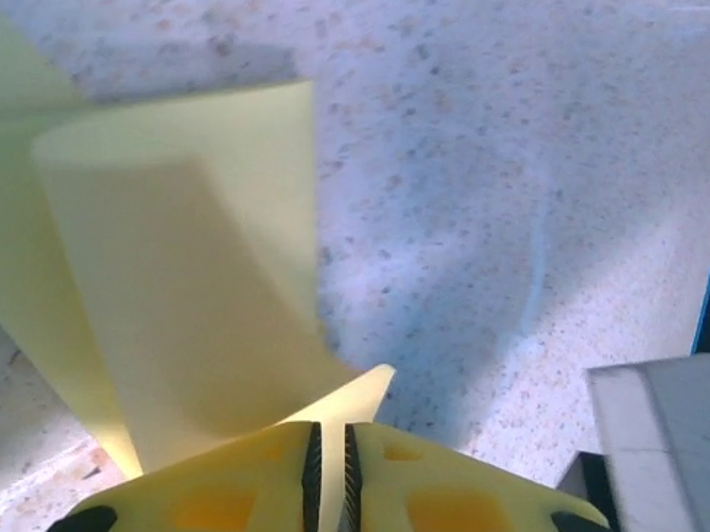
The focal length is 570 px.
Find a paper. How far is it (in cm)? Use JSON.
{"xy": [186, 347], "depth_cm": 10.7}
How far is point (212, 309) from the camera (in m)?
0.110
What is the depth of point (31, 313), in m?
0.086
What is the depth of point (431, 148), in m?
0.153
